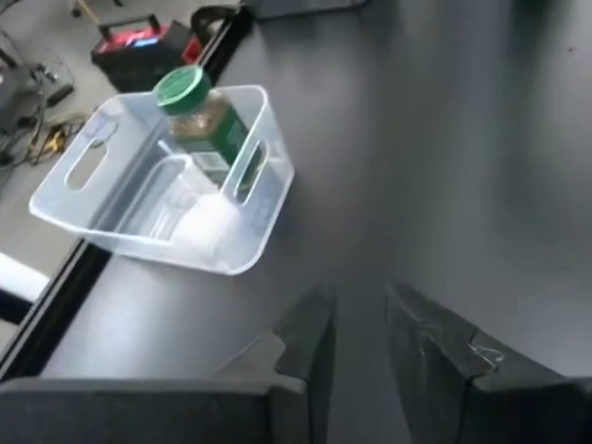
<question>So how far away from us is the spot at pixel [439, 423] in this picture?</question>
<answer>2.6 inches</answer>
<question>Order the spot at pixel [301, 75] and the spot at pixel [477, 164] by distance to the camera: which is closest?</question>
<answer>The spot at pixel [477, 164]</answer>
<question>What's the spatial distance between the spot at pixel [301, 119] and the spot at pixel [301, 75]?</question>
<answer>2.8 inches</answer>
<question>farther from camera: the spot at pixel [456, 318] than the spot at pixel [301, 119]?</question>
<answer>No</answer>
<question>Distance of the spot at pixel [456, 318] relative to the spot at pixel [291, 144]?</question>
<answer>13.1 inches</answer>
<question>Give the 3D distance separating the spot at pixel [581, 296] and the spot at pixel [439, 423].</question>
<answer>8.6 inches</answer>
